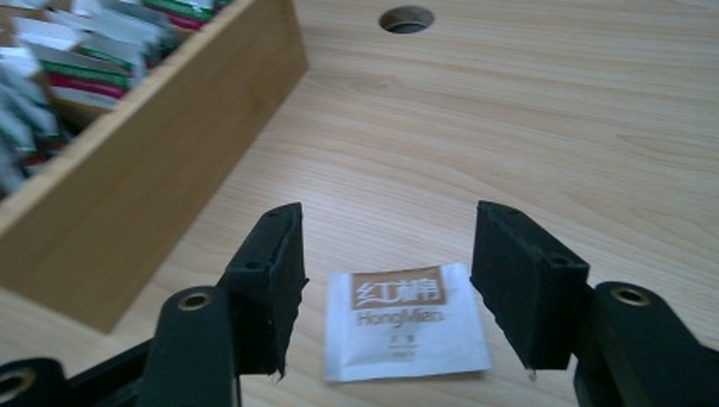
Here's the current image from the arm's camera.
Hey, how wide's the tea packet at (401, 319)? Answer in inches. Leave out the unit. 2.0
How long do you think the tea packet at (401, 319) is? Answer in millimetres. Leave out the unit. 71
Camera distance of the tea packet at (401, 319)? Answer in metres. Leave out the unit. 0.172
